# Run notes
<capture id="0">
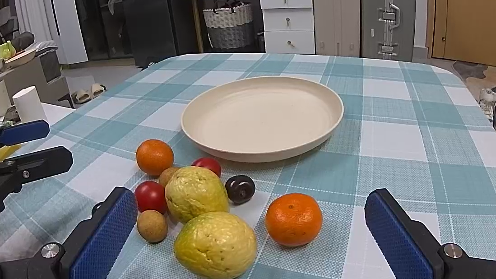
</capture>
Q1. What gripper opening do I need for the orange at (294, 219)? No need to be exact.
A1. 4 centimetres

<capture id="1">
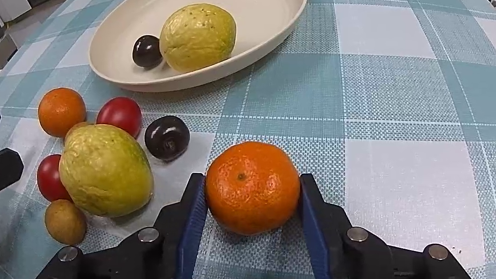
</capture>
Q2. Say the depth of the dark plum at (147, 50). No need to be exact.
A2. 20 centimetres

